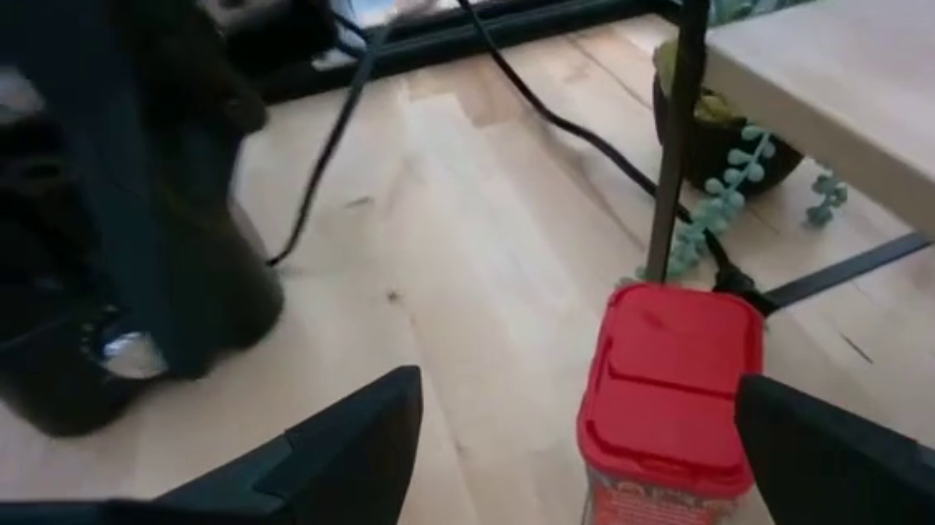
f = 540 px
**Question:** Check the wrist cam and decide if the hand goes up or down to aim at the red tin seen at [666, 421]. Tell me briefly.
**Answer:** Needs to go down.

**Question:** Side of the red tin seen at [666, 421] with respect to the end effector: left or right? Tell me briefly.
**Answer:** Right for the red tin seen at [666, 421].

